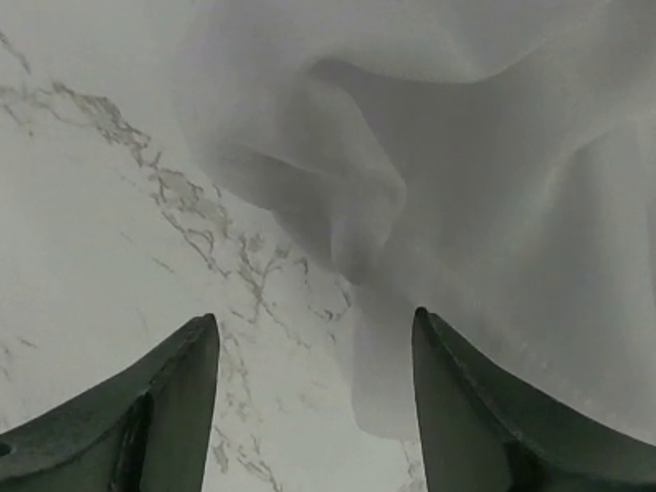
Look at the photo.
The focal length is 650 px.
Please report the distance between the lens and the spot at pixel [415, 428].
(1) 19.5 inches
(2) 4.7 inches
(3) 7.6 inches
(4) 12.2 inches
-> (3) 7.6 inches
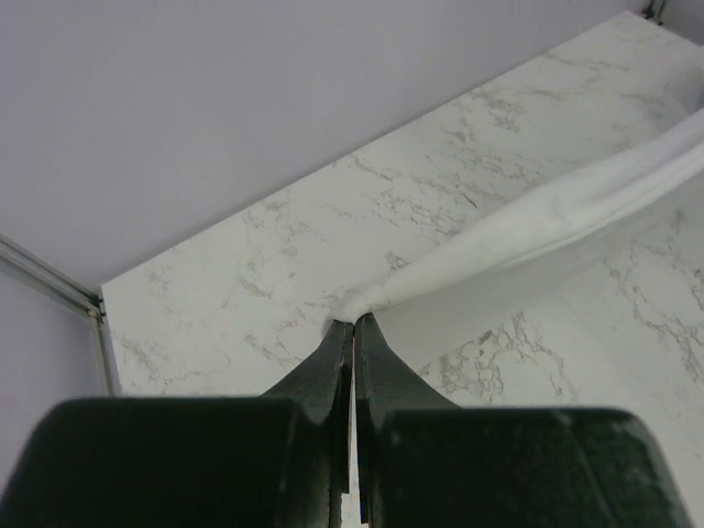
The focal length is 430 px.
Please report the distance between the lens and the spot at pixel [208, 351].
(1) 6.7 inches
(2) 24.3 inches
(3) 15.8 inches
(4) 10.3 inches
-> (2) 24.3 inches
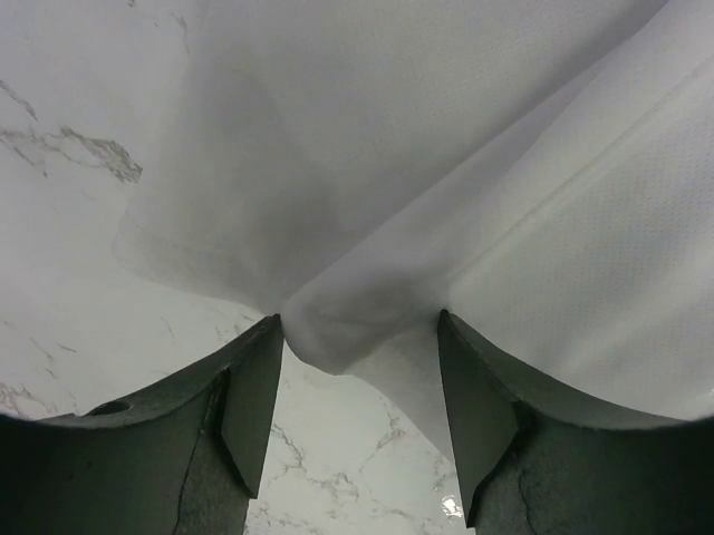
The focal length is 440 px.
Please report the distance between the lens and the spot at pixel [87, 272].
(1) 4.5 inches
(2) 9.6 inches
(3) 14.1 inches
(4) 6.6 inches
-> (4) 6.6 inches
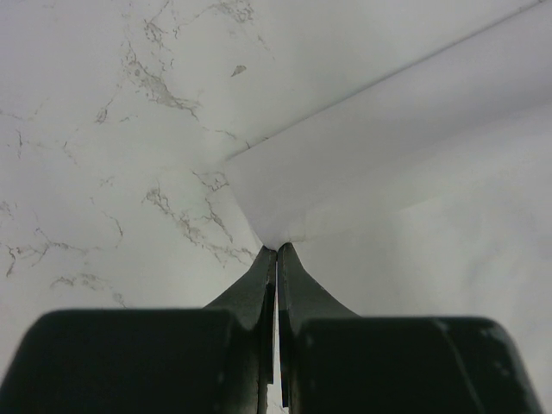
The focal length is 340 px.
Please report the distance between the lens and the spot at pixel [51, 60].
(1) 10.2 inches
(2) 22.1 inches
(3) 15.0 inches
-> (1) 10.2 inches
